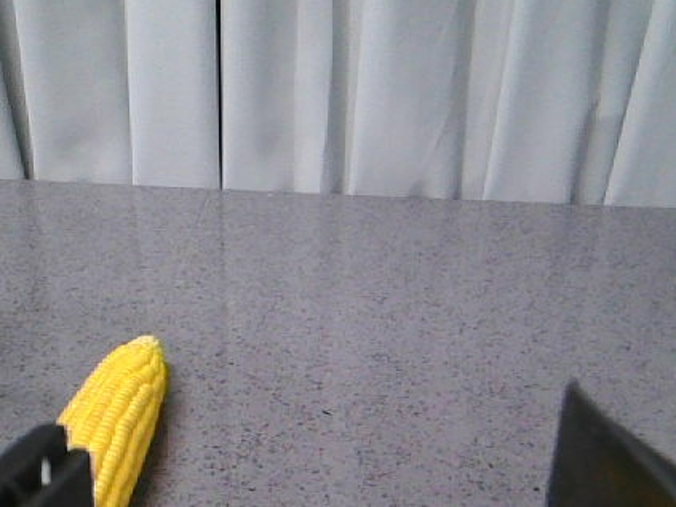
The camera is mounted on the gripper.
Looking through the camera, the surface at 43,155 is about 30.9 inches away.
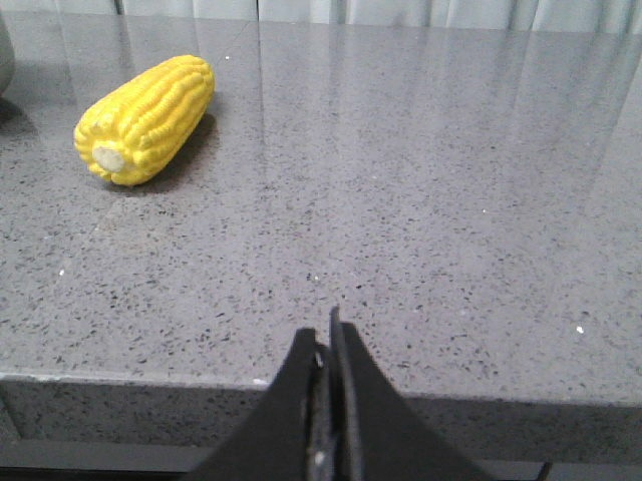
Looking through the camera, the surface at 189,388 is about 6.9 inches away.
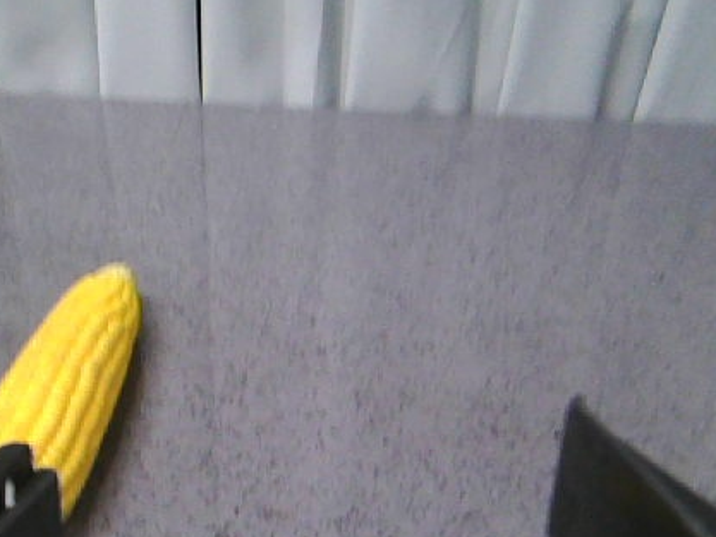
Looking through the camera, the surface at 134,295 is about 17.2 inches away.
